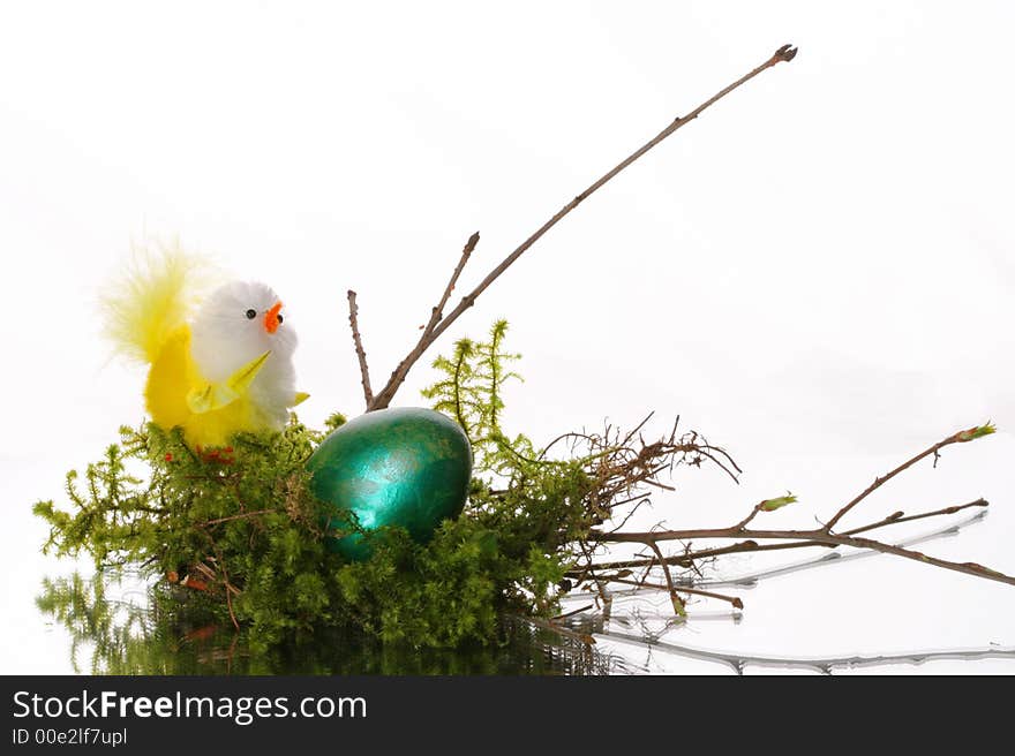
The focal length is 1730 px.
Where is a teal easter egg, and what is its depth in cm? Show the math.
Position in the image: (391, 474)
Edges: (317, 497), (468, 448)
Size in the image = √((468 - 317)² + (497 - 448)²) = 159 px
Physical size ≈ 5.5 cm
Depth = focal length × physical size / size in the image = 1730 × 5.5 / 159 = 59.8 cm
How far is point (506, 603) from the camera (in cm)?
61.6
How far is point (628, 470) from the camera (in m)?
0.631
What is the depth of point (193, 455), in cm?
62.2
